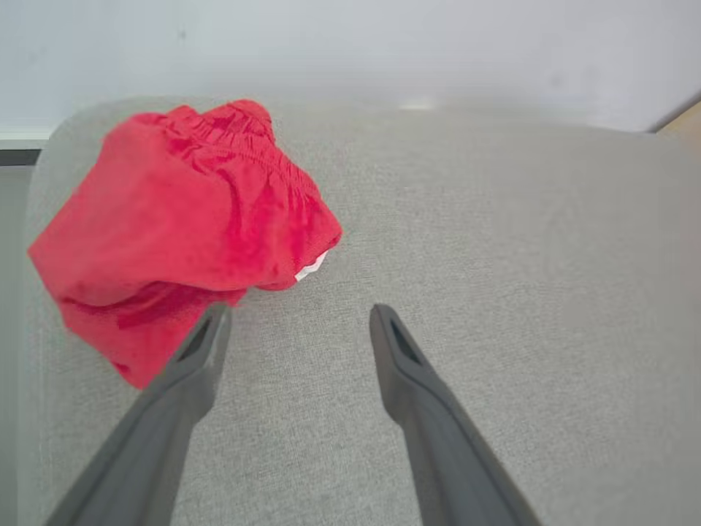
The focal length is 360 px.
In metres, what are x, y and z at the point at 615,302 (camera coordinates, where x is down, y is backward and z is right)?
(0.033, -0.308, 0.213)

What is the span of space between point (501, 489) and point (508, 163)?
13.79 inches

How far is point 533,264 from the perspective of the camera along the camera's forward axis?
0.992 feet

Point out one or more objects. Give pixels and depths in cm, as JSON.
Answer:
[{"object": "light grey seat", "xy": [496, 292], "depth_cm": 27.8}]

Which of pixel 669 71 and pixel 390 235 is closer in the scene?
pixel 390 235

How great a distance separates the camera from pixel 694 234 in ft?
1.285

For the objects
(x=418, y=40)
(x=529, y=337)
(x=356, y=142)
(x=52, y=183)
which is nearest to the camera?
(x=52, y=183)

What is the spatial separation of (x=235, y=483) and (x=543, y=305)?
249mm

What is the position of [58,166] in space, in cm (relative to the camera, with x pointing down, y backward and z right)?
(-6.8, -22.7, -20.1)

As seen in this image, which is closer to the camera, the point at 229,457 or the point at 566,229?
the point at 229,457

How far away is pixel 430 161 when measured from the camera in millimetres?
335

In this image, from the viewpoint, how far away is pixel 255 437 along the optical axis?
195mm

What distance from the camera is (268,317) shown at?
227mm

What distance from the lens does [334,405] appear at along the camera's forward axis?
0.697 ft

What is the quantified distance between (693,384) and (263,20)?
0.584m

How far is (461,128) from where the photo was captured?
0.376 meters

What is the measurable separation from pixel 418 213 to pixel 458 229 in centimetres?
3.4

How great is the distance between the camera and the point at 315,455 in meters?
0.198
